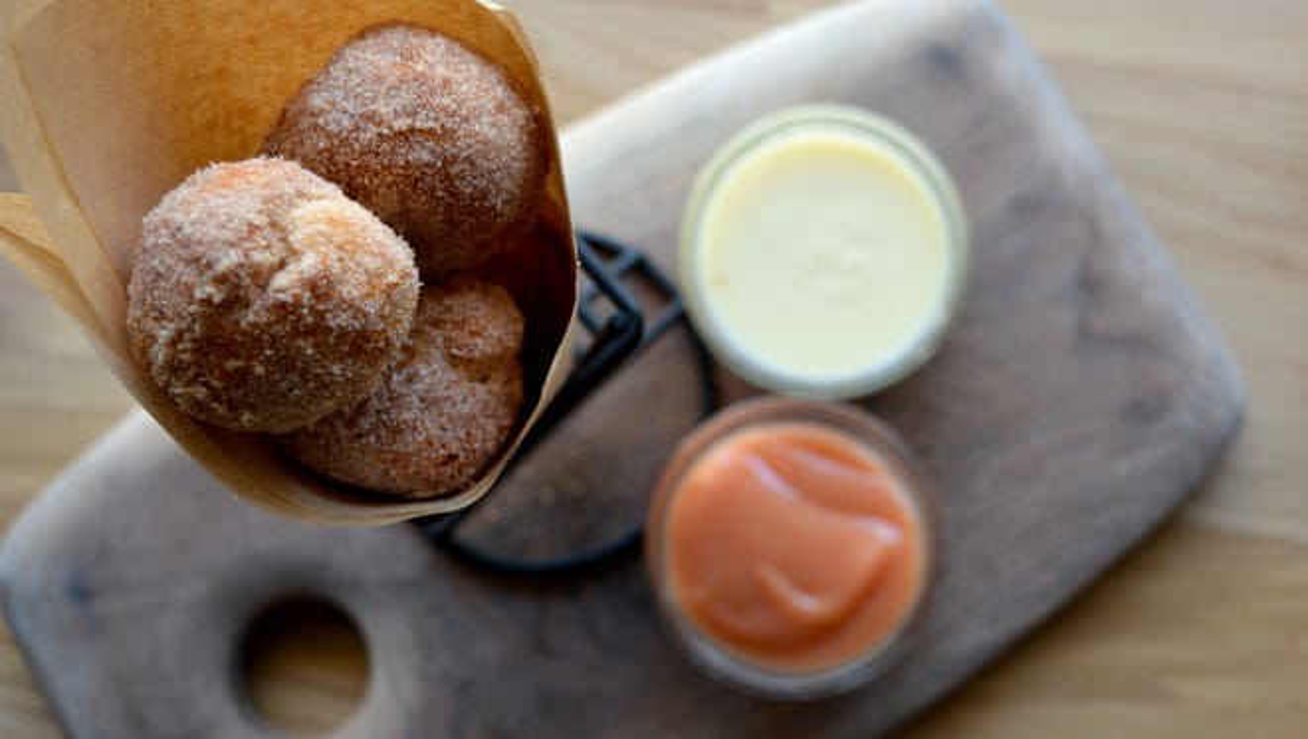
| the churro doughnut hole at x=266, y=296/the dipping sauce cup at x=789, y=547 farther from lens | The dipping sauce cup |
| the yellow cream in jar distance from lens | 43.0 centimetres |
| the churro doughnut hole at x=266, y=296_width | 4.3 centimetres |
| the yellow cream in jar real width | 6.5 centimetres |
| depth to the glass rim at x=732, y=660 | 42.3 centimetres |
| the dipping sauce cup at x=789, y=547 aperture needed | 6.4 centimetres |
